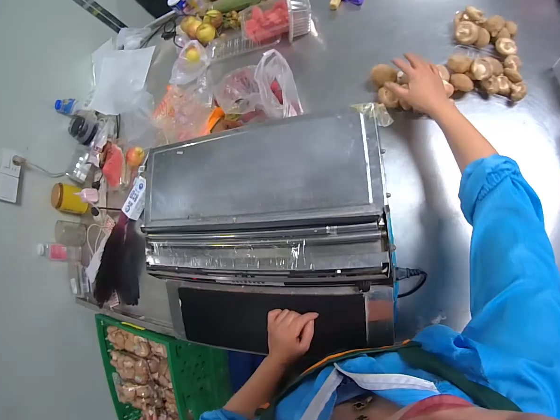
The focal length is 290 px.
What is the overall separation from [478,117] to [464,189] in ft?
0.949

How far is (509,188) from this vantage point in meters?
0.279

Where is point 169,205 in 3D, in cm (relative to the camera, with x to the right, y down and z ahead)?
(-22.6, -0.7, 56.1)

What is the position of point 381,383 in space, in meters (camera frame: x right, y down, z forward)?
(0.084, 0.158, 0.213)

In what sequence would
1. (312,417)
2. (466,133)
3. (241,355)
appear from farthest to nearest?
(241,355) > (466,133) > (312,417)

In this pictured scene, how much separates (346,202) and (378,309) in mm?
198

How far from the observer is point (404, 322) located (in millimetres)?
513

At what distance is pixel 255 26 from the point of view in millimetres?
682

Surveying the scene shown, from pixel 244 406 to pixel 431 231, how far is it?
1.610 feet

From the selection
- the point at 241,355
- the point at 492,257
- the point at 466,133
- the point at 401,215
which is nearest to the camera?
the point at 492,257

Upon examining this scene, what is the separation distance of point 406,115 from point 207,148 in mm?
431

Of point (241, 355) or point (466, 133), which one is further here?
point (241, 355)

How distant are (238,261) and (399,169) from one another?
37.2 centimetres

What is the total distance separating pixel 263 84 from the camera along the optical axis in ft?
1.687

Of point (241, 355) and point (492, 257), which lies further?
point (241, 355)

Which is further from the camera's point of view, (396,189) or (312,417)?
(396,189)

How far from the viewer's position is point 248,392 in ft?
1.387

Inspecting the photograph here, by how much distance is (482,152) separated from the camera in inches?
14.07

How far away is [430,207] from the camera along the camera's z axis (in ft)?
1.774

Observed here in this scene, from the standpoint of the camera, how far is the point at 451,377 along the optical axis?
19.0 centimetres

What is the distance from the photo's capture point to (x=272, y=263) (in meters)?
0.461

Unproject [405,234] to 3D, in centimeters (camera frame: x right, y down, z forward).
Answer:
(25.1, 5.2, 54.2)

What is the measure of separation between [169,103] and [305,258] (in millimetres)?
643
